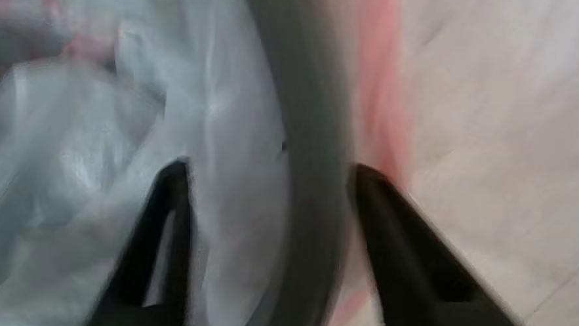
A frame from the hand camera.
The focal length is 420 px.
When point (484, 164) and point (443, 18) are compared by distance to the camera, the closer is point (443, 18).
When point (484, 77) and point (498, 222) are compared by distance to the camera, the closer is point (484, 77).
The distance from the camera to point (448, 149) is 0.369 meters.
